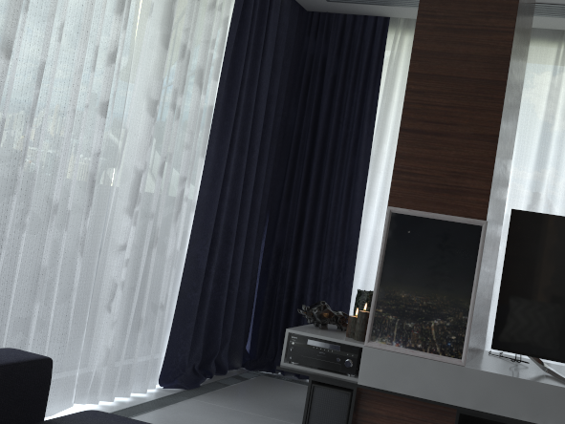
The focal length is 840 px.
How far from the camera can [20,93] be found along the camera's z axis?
335cm

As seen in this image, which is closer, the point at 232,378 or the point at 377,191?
the point at 232,378

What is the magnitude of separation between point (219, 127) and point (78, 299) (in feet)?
4.96

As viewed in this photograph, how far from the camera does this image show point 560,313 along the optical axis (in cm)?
406

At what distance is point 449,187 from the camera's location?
163 inches

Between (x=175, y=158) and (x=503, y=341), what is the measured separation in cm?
197

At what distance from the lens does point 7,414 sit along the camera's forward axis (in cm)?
259

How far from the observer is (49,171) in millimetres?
3582

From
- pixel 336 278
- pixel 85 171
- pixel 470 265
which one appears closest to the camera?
pixel 85 171

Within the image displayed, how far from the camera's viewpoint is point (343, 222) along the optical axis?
19.0ft

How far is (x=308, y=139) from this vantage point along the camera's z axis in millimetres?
5863

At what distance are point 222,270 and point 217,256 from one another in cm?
10

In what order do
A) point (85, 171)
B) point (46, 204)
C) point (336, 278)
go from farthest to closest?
point (336, 278), point (85, 171), point (46, 204)

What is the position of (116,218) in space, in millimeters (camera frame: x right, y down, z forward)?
(-809, 29, 4152)

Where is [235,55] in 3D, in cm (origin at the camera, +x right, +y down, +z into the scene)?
(-28, -94, 507)

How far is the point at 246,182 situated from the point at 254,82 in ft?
2.13

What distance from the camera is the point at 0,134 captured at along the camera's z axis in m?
3.24

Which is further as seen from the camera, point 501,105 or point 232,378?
point 232,378

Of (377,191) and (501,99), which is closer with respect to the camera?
(501,99)

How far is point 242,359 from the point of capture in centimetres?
577

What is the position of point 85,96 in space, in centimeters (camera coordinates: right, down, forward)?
(-86, -51, 372)

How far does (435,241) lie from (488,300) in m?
0.75

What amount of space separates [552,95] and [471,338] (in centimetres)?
202
